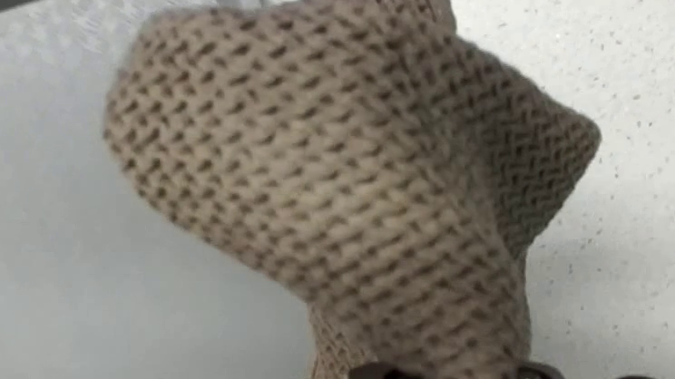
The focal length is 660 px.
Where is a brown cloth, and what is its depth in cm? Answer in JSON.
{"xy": [335, 140], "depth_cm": 11.3}
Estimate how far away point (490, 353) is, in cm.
12.3
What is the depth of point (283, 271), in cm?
12.3
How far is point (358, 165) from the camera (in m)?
0.113
